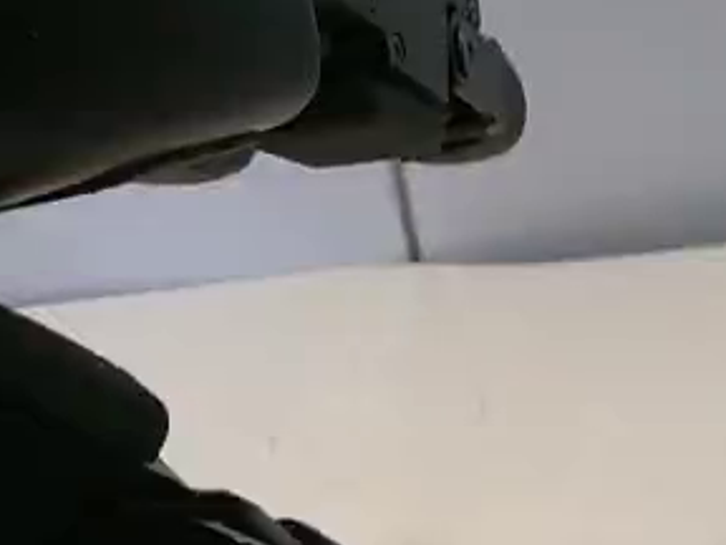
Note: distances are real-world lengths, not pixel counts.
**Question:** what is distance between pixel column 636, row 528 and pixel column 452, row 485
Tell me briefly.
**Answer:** Roughly 72 mm in a straight line.

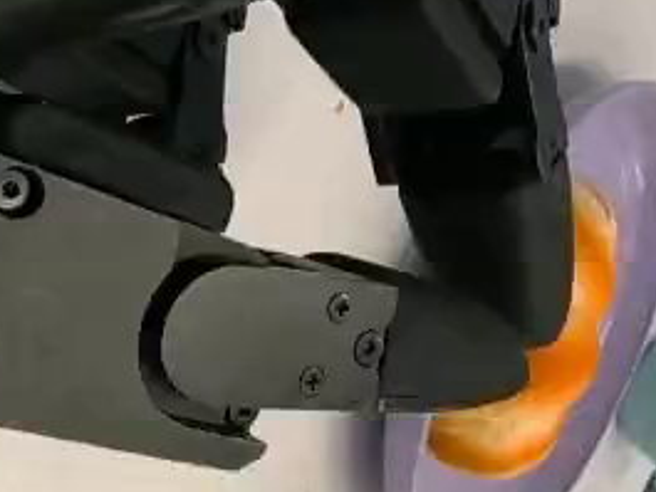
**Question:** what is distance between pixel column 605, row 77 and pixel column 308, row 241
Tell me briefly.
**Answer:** Roughly 183 mm in a straight line.

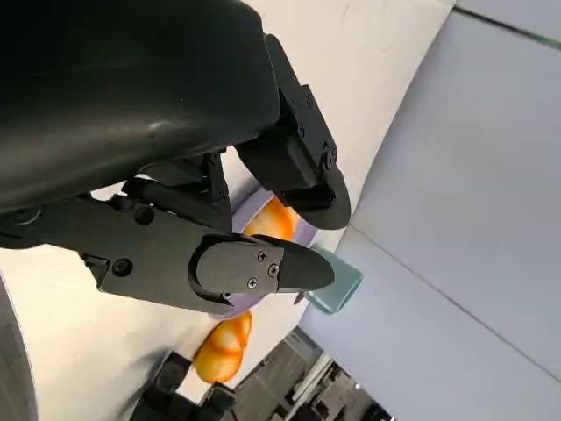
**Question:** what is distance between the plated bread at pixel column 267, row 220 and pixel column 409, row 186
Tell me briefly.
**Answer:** Roughly 362 mm in a straight line.

